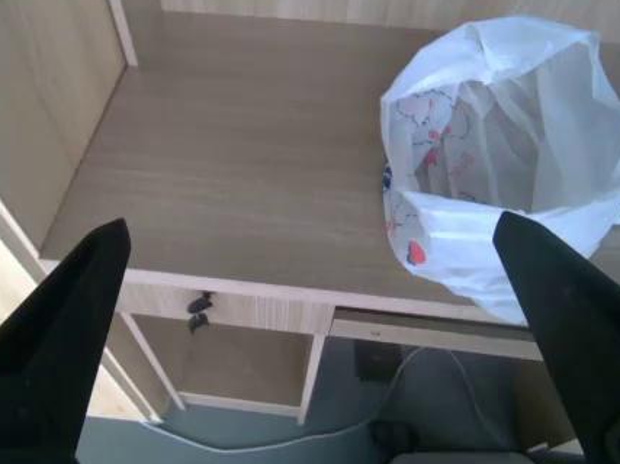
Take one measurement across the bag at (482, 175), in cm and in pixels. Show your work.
Actual size ≈ 29.7 cm
Opposite edges: (397, 260), (600, 59)
Size in pixels = √((600 - 397)² + (260 - 59)²) = 286 px
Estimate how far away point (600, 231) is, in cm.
40.6
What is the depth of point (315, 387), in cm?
115.1
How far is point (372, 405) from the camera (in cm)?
112.5
